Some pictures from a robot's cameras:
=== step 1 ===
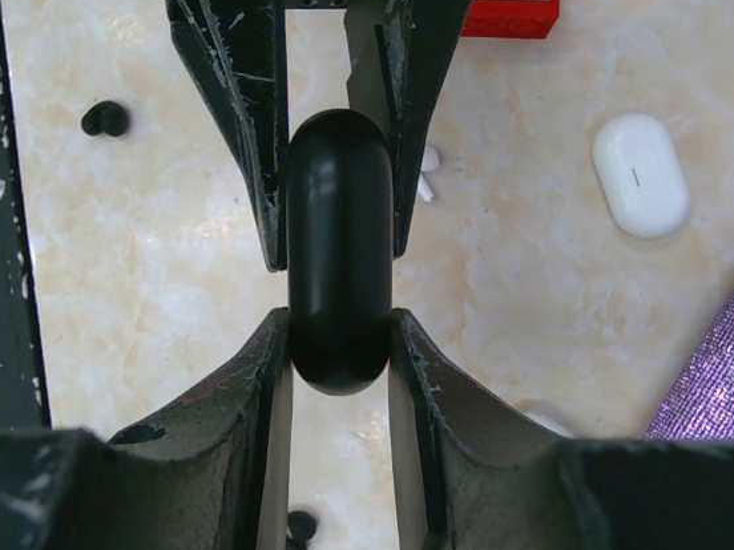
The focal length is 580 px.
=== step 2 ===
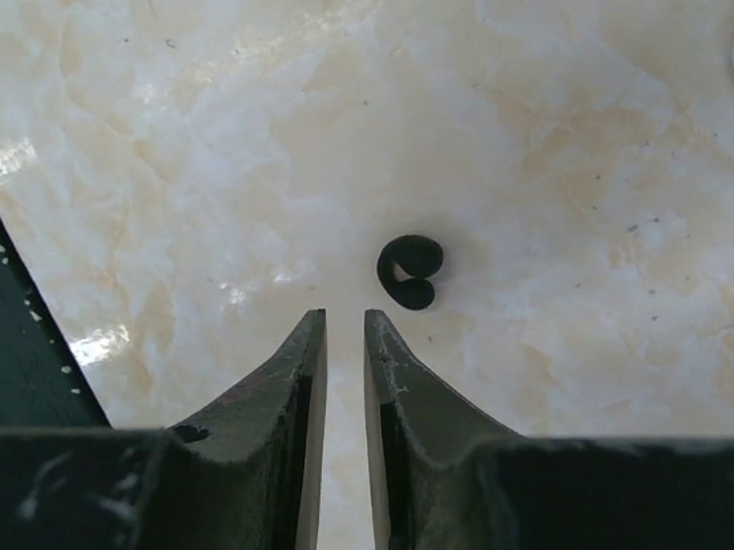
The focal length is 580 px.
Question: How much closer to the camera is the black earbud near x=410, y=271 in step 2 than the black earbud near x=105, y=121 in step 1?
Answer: 5.3 inches

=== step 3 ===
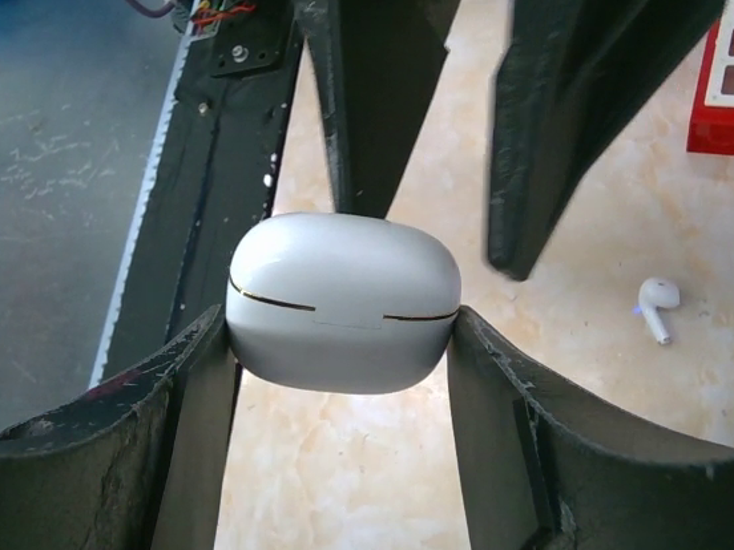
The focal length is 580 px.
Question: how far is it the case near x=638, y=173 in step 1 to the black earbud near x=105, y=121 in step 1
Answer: 11.7 inches

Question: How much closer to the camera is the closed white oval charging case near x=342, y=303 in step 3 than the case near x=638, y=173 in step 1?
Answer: 6.8 inches

